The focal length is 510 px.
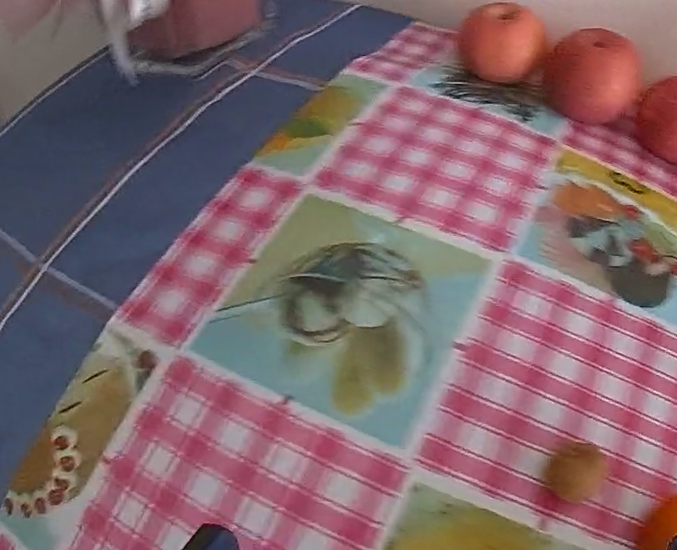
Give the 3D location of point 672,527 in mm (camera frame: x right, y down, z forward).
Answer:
(128, 96, 150)

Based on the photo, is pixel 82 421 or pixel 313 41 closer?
pixel 82 421

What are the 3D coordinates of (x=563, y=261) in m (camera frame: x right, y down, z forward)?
(0.120, -0.010, 0.259)

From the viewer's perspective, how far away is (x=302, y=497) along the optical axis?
0.194m

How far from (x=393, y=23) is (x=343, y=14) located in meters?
0.052

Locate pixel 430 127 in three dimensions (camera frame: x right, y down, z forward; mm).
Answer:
(57, -100, 331)

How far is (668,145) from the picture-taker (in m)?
0.309

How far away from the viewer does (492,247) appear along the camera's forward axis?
267 mm

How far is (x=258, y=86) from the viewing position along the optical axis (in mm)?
380

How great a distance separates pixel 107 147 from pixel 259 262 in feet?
0.594

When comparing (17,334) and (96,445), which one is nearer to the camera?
(96,445)

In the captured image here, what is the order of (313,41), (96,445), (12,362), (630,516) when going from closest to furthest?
(630,516)
(96,445)
(12,362)
(313,41)

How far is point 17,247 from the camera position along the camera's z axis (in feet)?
0.973

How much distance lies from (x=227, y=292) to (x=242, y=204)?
2.48 inches

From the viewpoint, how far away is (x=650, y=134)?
318 millimetres

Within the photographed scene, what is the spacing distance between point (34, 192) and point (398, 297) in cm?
27.9

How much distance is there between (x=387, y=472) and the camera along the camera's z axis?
0.198m

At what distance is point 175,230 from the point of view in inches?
11.40

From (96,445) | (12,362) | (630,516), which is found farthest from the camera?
(12,362)

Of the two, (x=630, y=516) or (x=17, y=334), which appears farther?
(x=17, y=334)

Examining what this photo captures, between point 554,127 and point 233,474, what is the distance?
0.309 m

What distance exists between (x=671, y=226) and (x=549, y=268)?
0.345ft

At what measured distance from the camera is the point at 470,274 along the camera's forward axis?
25.7 cm
